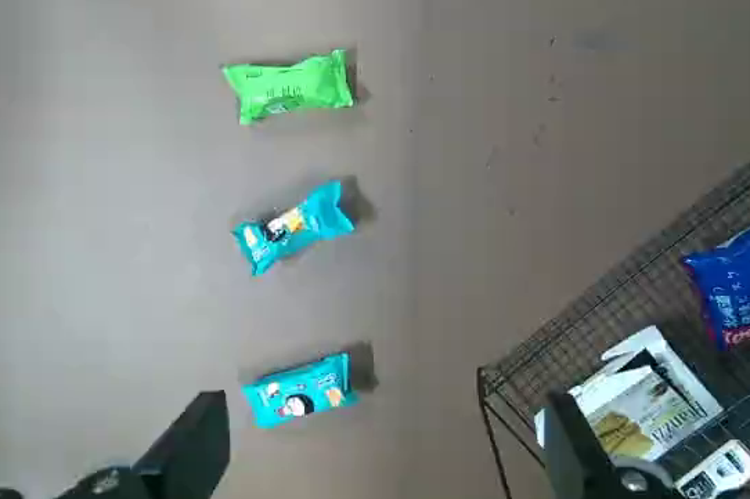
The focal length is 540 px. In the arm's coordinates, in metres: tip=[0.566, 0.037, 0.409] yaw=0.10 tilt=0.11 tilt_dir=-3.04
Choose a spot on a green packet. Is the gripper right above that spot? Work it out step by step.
Green packet: at (312, 83)
Where the gripper would land: (454, 217)
Error right in the image: about -0.137 m
Error up in the image: about 0.135 m
Image right, in the arm's axes = (cos(yaw), sin(yaw)) = (cos(0.10), sin(0.10)) = (0.995, 0.100)
Image up, in the arm's axes = (-sin(yaw), cos(yaw)) = (-0.100, 0.995)
Move = error right * image right + error up * image up = -0.137 * (0.995, 0.100) + 0.135 * (-0.100, 0.995) = (-0.150, 0.121) m
New position = tip + move = (0.566, 0.037) + (-0.150, 0.121) = (0.416, 0.158) m
Distance to move = sqrt((-0.150)^2 + 0.121^2) = 0.193 m
Lined up (within 0.02 m)? 0.193 >= 0.02, so no
